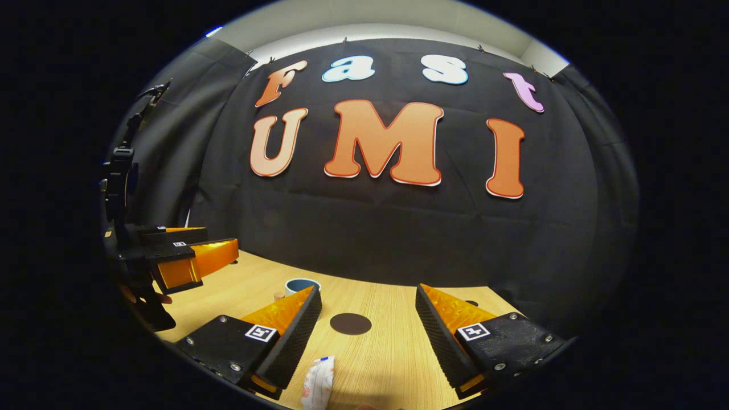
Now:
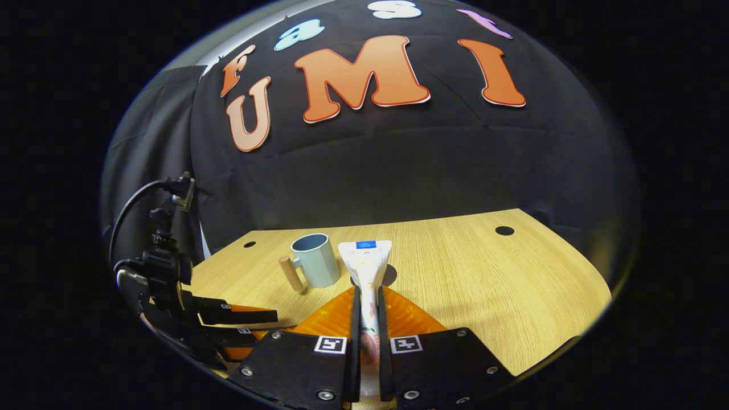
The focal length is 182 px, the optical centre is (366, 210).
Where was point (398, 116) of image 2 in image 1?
[407, 193]
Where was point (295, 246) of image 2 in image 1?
[289, 285]
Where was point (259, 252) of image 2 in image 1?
[242, 273]
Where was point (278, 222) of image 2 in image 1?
[266, 251]
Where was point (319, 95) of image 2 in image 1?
[345, 151]
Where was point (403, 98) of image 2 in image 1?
[417, 178]
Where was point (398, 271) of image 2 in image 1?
[373, 323]
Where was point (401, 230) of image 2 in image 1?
[379, 290]
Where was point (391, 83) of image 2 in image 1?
[411, 160]
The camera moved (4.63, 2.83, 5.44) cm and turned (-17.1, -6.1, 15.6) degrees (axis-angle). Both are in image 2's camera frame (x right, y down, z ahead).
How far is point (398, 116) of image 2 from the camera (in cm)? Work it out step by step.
In image 1: (407, 193)
Lens distortion: too large to triangulate
Depth ≈ 37.7 cm
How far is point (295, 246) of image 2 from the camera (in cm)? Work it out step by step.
In image 1: (289, 285)
Lens distortion: too large to triangulate
Depth ≈ 29.2 cm
